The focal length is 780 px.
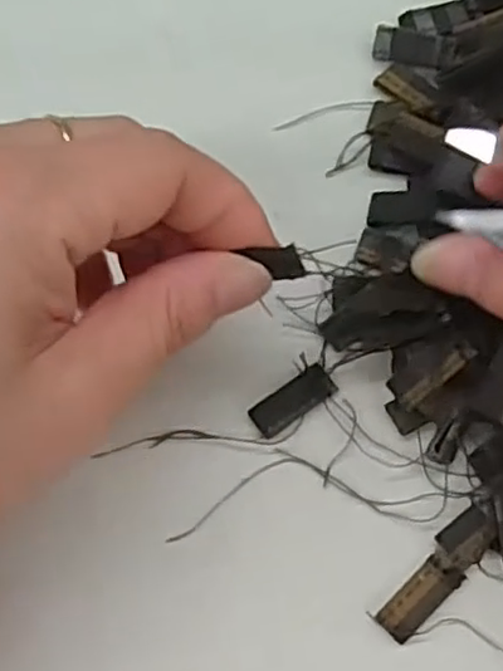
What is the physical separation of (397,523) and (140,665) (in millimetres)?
76

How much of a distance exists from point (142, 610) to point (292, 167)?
13.1 cm

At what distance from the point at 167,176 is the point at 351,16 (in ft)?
0.413

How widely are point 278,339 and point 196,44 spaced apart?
0.317 feet

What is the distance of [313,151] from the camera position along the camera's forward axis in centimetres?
23.4

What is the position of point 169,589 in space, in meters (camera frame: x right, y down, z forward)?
(-0.022, 0.067, 0.203)

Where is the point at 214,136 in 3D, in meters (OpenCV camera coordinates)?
(-0.011, -0.058, 0.235)

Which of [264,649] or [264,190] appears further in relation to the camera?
[264,190]

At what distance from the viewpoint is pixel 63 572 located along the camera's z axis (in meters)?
0.199

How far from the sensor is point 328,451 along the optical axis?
20.7cm

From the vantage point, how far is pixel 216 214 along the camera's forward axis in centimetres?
16.5

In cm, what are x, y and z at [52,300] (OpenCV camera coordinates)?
(-3.4, -0.6, 13.8)

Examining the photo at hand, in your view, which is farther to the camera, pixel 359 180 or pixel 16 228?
pixel 359 180

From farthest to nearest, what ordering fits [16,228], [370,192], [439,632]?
[370,192] → [439,632] → [16,228]

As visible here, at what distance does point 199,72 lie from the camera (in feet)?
0.798

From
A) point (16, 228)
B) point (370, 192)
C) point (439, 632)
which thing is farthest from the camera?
point (370, 192)

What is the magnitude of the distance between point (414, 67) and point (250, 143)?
0.053m

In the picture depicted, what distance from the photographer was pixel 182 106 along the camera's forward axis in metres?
0.237

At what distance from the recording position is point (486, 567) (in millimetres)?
195

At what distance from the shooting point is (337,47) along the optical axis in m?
0.245

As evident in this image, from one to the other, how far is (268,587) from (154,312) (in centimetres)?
8.7

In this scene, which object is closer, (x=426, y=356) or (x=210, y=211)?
(x=210, y=211)

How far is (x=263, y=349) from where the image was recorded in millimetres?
217
